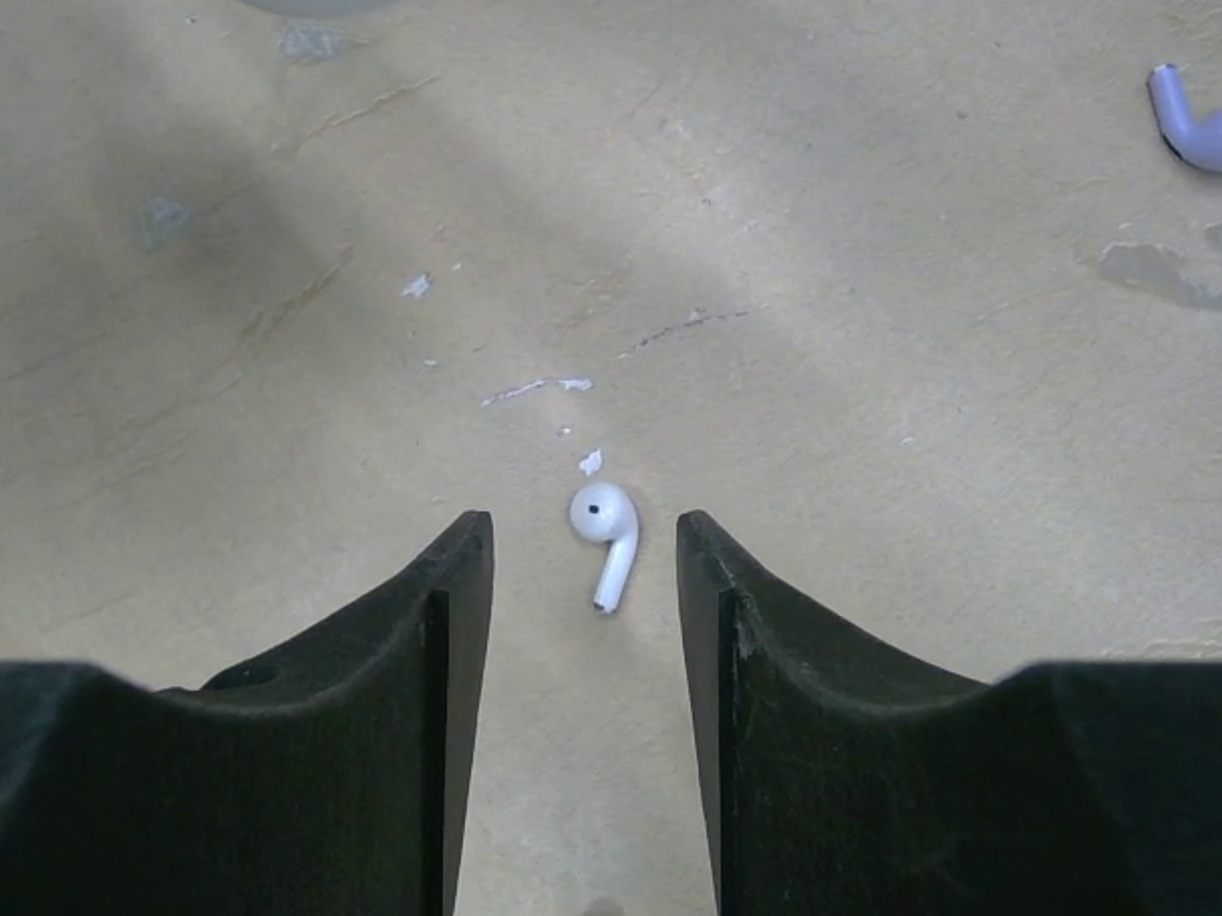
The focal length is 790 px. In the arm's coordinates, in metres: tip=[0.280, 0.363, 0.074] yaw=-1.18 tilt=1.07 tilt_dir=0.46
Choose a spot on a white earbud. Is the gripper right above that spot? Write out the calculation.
White earbud: at (602, 512)
Where the gripper would land: (614, 541)
Error right in the picture ≈ -0.002 m
Error up in the picture ≈ 0.007 m
Picture right, in the arm's axes = (cos(yaw), sin(yaw)) = (cos(-1.18), sin(-1.18)) = (0.381, -0.925)
Picture up, in the arm's axes = (-sin(yaw), cos(yaw)) = (0.925, 0.381)
Move = error right × picture right + error up × picture up = -0.002 × (0.381, -0.925) + 0.007 × (0.925, 0.381) = (0.006, 0.005) m
Goal = tip + move = (0.280, 0.363) + (0.006, 0.005) = (0.286, 0.368) m
Length of the move = √(0.006² + 0.005²) = 0.008 m
Lined up (within 0.02 m)? 0.008 < 0.02, so yes
